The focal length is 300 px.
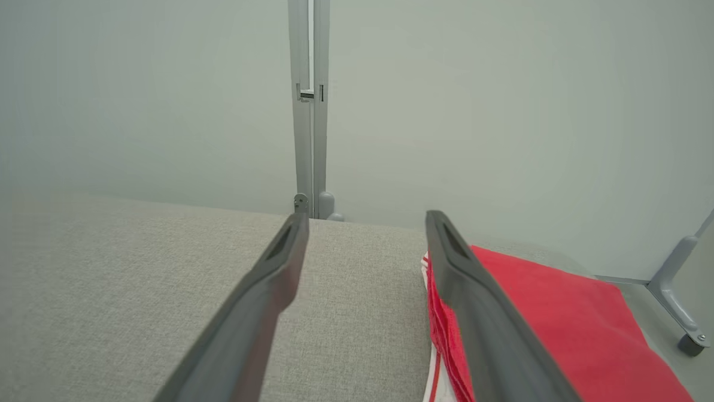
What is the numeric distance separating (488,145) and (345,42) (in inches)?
14.95

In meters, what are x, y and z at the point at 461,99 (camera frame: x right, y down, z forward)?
(0.220, -0.215, 0.618)

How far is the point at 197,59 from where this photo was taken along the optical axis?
60.3 centimetres

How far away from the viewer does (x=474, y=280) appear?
0.255ft

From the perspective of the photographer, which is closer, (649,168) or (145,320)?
(145,320)

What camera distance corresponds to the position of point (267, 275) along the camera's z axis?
8.0 cm

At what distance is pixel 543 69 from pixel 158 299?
73.0cm

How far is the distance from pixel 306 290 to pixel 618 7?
72.9 cm

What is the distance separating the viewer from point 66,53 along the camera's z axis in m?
0.601

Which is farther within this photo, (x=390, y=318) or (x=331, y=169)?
(x=331, y=169)

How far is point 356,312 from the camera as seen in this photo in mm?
287

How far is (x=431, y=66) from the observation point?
593 mm

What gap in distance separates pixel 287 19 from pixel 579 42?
0.565 metres

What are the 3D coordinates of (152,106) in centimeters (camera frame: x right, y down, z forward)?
(-46.9, -21.7, 65.9)

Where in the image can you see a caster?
(688, 341)

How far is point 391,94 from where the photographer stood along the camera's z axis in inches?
24.63

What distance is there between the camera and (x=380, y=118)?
65.4cm

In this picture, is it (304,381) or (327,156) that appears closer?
(304,381)
